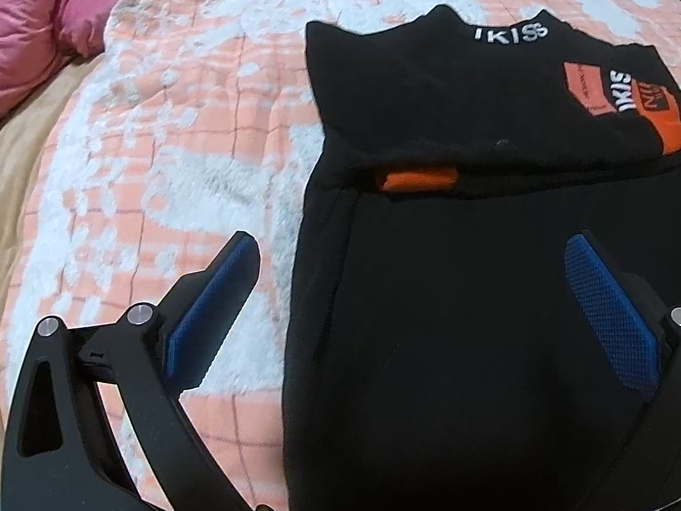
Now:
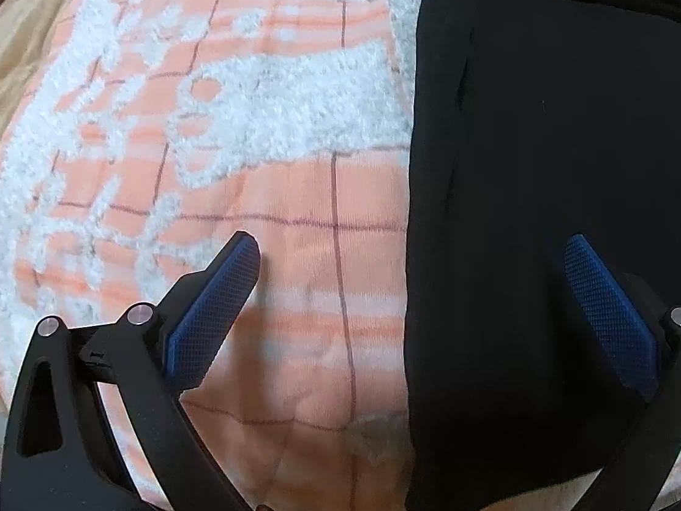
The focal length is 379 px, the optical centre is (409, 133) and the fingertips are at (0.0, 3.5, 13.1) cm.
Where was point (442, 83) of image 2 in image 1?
[302, 347]
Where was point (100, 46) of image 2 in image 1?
[62, 257]
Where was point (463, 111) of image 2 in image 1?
[321, 366]
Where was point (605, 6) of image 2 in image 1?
[494, 201]
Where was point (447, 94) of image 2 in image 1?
[308, 351]
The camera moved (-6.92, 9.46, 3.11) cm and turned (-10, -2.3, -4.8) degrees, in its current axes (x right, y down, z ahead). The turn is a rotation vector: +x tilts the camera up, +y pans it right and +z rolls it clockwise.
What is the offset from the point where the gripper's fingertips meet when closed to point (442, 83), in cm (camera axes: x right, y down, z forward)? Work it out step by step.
In image 1: (302, 347)
Lens distortion: too large to triangulate
Depth ≈ 15.4 cm
Right of the camera = (x - centre x) · depth / focal length = (442 - 409) · 15.4 / 379 = 1.3 cm
Down from the camera = (y - centre y) · depth / focal length = (83 - 133) · 15.4 / 379 = -2.0 cm
From the fingertips = (right, down, depth) - fingertips = (1.3, -2.0, 15.4) - (0.0, 3.5, 13.1) = (1.3, -5.5, 2.3) cm
Between the fingers? no
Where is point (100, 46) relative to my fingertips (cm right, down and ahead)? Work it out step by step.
In image 1: (62, 257)
Lens distortion: too large to triangulate
Depth ≈ 17.7 cm
Right of the camera ≈ -19.8 cm
Down from the camera ≈ -5.5 cm
From the fingertips = (right, down, depth) - fingertips = (-19.8, -5.5, 17.7) - (0.0, 3.5, 13.1) = (-19.8, -9.0, 4.6) cm
Between the fingers? no
